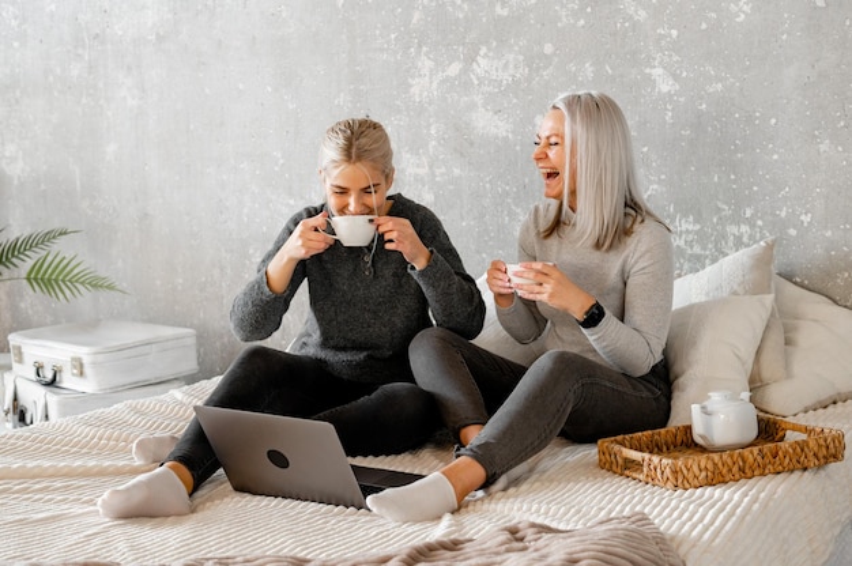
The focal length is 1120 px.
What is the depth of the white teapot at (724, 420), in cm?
200.2
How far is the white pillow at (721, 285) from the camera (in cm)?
254.9
